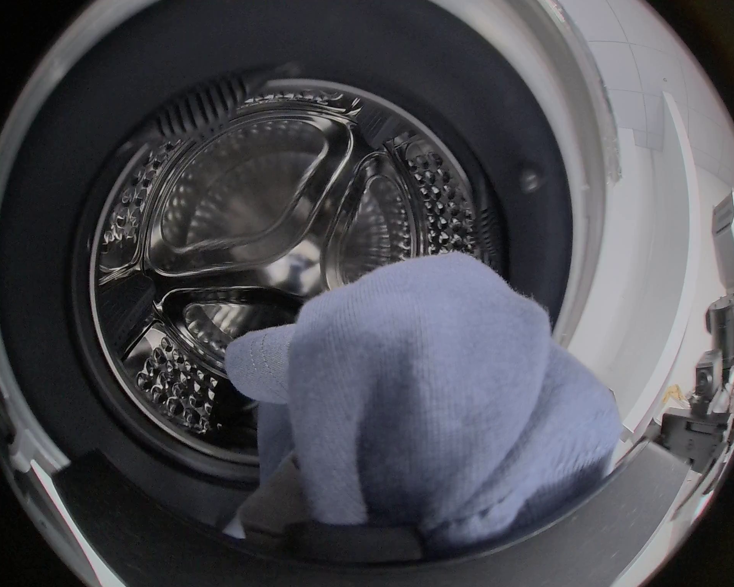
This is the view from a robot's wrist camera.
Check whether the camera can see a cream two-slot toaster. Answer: no
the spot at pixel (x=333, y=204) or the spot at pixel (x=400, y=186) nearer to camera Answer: the spot at pixel (x=333, y=204)
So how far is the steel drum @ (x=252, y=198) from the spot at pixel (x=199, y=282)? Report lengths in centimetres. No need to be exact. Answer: roughly 16 centimeters
